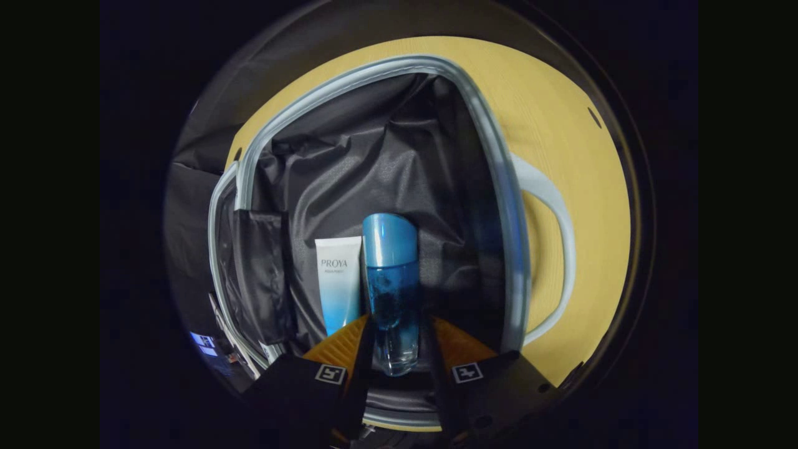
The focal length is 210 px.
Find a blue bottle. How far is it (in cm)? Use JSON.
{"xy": [391, 274], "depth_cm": 12.6}
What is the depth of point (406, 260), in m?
0.129
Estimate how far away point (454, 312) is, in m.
0.142
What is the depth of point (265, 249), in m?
0.204
